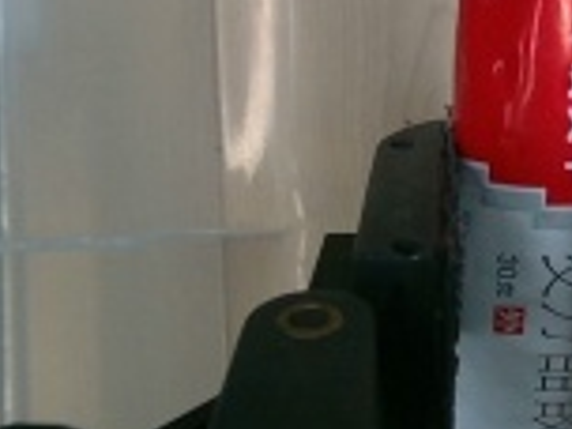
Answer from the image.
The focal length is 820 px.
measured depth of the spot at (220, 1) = 0.207 meters
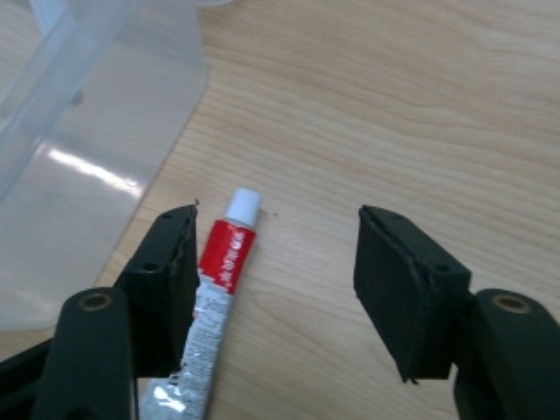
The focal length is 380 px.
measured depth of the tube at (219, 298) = 0.161 meters
